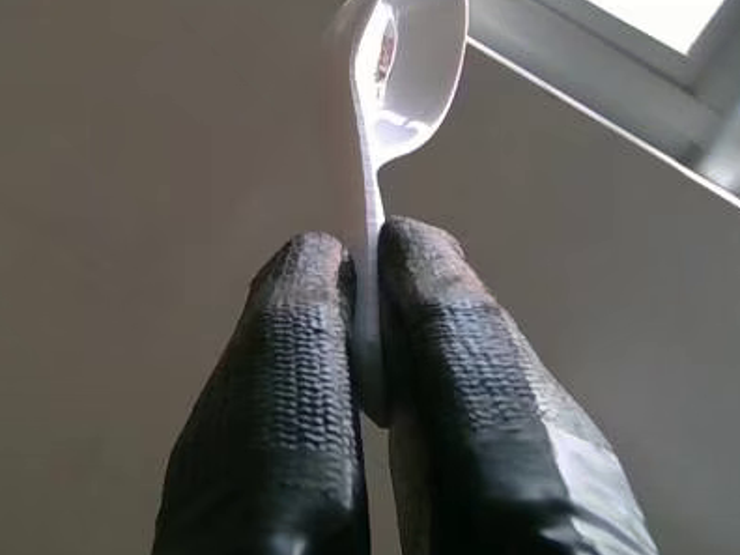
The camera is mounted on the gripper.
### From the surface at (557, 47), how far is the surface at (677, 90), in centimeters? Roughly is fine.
8cm

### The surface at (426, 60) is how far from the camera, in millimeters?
149mm

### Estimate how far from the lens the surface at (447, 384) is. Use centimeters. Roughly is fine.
7cm

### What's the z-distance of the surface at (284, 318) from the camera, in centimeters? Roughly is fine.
7cm

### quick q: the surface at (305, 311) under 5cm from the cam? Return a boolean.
false

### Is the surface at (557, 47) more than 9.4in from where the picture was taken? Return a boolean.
true

